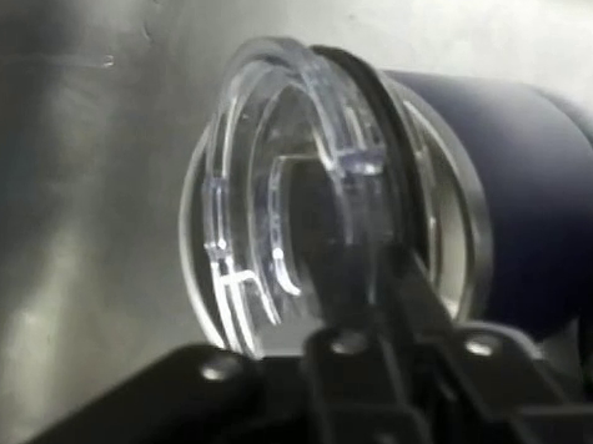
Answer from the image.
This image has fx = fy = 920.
How much distance lies between the spot at pixel [401, 140] and the spot at pixel [145, 192], point to point? (Unit: inches)
Answer:
My estimate is 9.5 inches.
How far off is the spot at pixel [145, 192] from whoever took this picture? (Unit: inches)
Answer:
Somewhere near 16.1 inches.
Estimate the distance that separates the spot at pixel [46, 419] and the spot at pixel [39, 287]. (Unit: inches)
Answer:
Estimated: 2.7 inches.
Distance of the spot at pixel [401, 140] from the lens? (Unit: inches)
Answer:
Estimated at 7.2 inches.
Please tell me whether the spot at pixel [130, 54] or the spot at pixel [370, 129] is farther from the camera.
Answer:
The spot at pixel [130, 54] lies farther out.
What's the range from the camera to the spot at pixel [46, 419]? (Unit: inches)
Answer:
17.5 inches, roughly.
